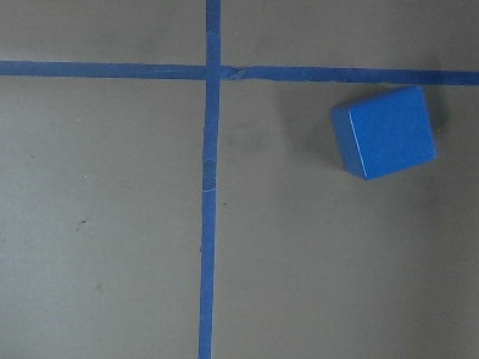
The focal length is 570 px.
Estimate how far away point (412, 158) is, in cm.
36.9
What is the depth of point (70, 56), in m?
0.398
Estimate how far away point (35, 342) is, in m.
0.446
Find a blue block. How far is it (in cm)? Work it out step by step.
Pixel: (383, 132)
Endpoints: (339, 146), (428, 122)
Size in pixels = sqrt((428 - 339)^2 + (146 - 122)^2) = 92 px
Actual size ≈ 6.2 cm
Distance = focal length * actual size / size in pixels = 570 * 6.2 / 92 = 38.4 cm
